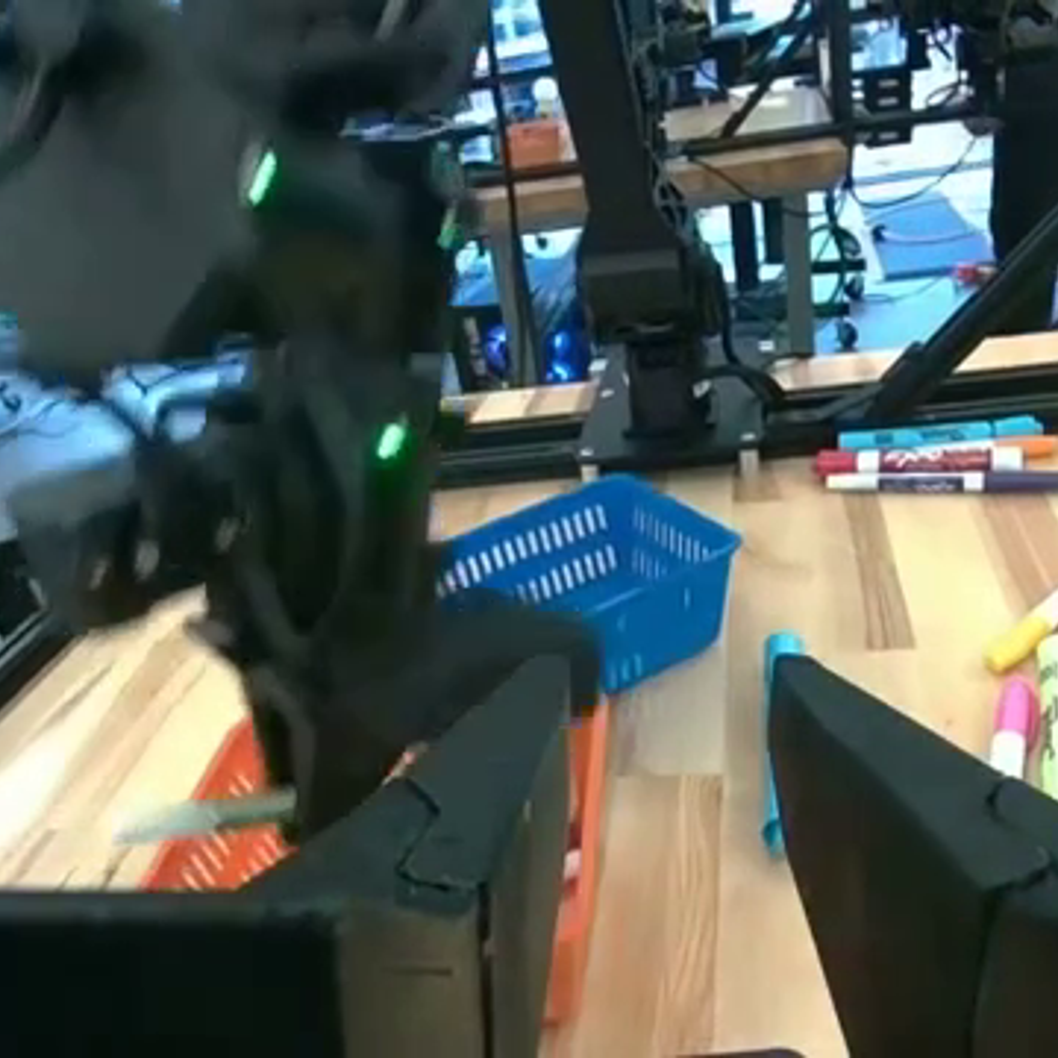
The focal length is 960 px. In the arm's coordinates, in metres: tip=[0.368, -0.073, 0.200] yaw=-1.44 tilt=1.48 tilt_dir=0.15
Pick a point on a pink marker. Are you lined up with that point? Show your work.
Pink marker: at (1015, 709)
Going straight down, the gripper lands: below the picture
Offset right in the picture ≈ 0.126 m
Offset up in the picture ≈ 0.224 m
Picture right, in the arm's axes = (cos(yaw), sin(yaw)) = (cos(-1.44), sin(-1.44)) = (0.130, -0.991)
Picture up, in the arm's axes = (-sin(yaw), cos(yaw)) = (0.991, 0.130)
Move = offset right × picture right + offset up × picture up = 0.126 × (0.130, -0.991) + 0.224 × (0.991, 0.130) = (0.238, -0.096) m
Target = tip + move = (0.368, -0.073) + (0.238, -0.096) = (0.606, -0.169) m
Distance to move = √(0.238² + (-0.096)²) = 0.257 m
Lined up (within 0.02 m)? 0.257 ≥ 0.02, so no
